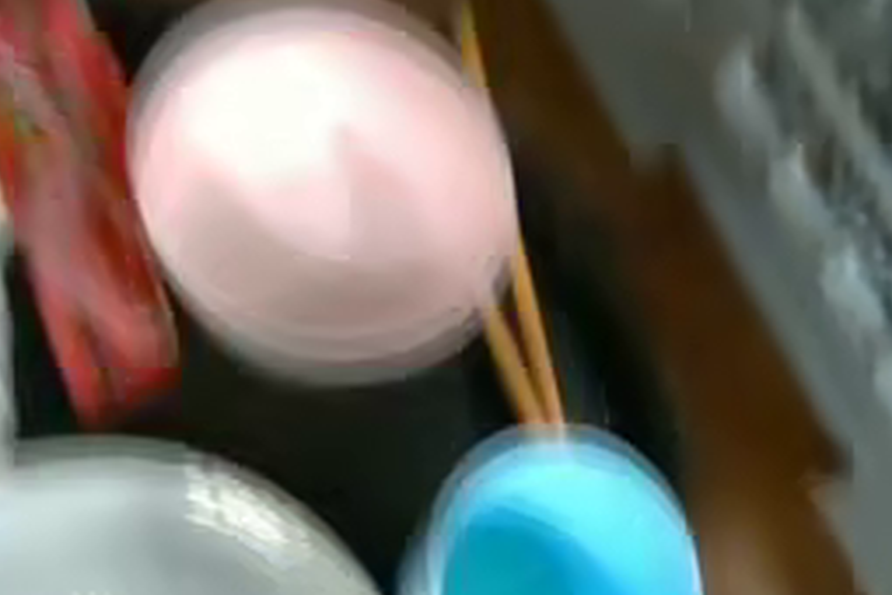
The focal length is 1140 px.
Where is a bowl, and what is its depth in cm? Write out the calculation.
Location: (323, 169)
Endpoints: (154, 249), (495, 113)
Span in pixels = √((495 − 154)² + (249 − 113)²) = 367 px
Real span ≈ 12.1 cm
Distance = focal length × real span / span in pixels = 1140 × 12.1 / 367 = 37.6 cm
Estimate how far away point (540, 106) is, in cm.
46.5
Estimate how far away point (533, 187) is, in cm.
43.1
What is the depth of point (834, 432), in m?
0.45
